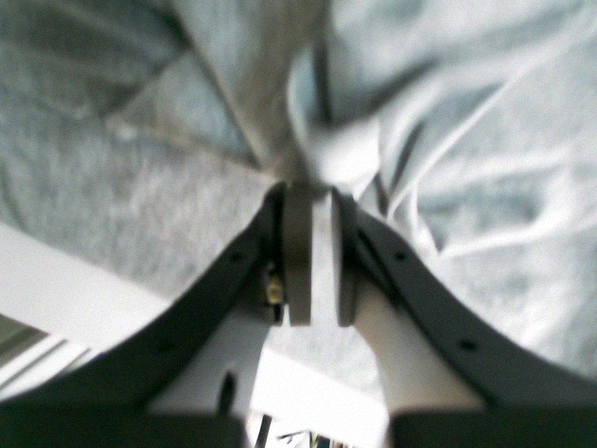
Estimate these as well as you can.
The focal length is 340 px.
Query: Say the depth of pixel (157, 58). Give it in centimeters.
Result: 12.4
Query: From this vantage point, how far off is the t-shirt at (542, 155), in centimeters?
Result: 10.8
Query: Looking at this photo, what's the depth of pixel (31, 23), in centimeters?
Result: 12.8
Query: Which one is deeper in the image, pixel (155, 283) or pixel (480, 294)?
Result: pixel (155, 283)
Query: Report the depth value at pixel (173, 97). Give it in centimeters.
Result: 12.2
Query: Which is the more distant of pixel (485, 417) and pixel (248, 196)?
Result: pixel (248, 196)
